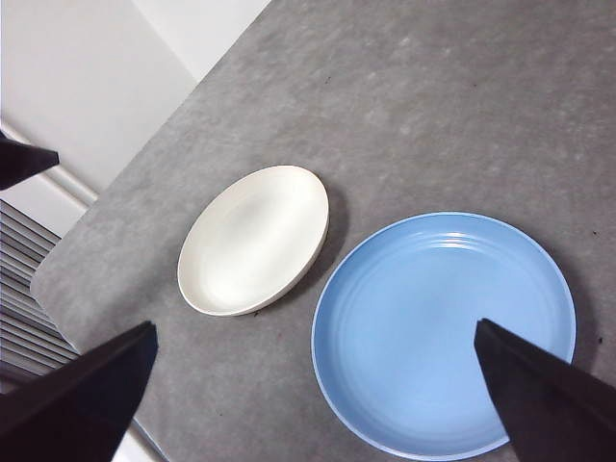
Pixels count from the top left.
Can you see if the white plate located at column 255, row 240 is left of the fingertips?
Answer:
yes
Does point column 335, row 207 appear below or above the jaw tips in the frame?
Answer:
above
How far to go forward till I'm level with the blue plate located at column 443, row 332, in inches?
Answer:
7.3 in
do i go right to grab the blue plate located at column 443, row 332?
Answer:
yes
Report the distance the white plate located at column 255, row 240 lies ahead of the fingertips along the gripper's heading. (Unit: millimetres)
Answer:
366 mm
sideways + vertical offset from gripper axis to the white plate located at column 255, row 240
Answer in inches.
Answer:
left by 2.8 in, down by 4.9 in
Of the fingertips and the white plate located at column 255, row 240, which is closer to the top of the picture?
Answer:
the white plate located at column 255, row 240
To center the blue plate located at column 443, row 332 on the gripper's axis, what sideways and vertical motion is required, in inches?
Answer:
right by 3.9 in, down by 5.0 in
